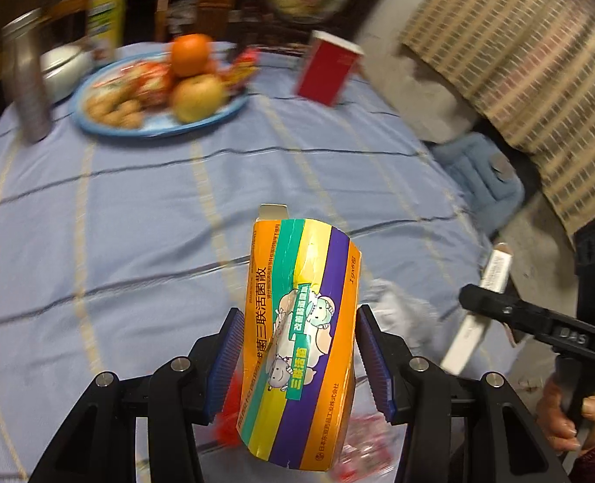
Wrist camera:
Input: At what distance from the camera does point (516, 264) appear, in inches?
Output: Roughly 38.0 in.
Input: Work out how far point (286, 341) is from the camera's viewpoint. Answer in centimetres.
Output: Approximately 9.4 cm.
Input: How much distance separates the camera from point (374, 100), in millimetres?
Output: Approximately 638 mm.
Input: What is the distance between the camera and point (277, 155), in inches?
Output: Somewhere near 15.2 in.
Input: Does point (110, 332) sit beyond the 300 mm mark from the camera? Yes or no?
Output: No
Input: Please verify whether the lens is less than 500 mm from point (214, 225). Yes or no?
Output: Yes
